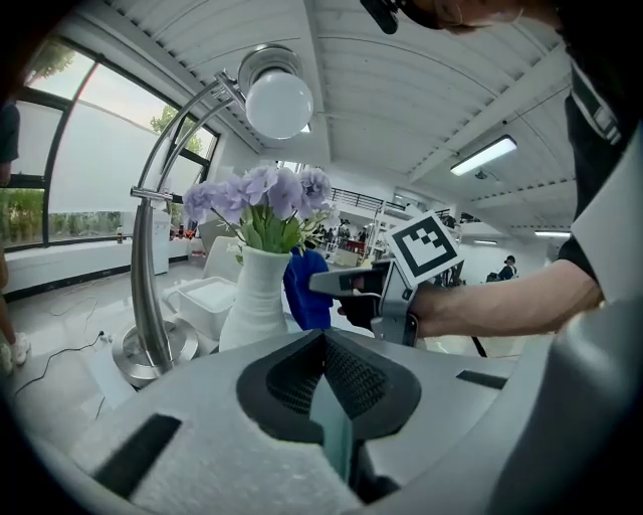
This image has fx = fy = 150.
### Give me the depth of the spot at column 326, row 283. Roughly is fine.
about 193 mm

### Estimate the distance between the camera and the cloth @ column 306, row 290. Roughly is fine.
about 217 mm

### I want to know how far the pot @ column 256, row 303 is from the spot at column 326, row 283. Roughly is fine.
about 88 mm

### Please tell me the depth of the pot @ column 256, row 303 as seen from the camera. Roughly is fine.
about 159 mm

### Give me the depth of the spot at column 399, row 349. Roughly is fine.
about 71 mm

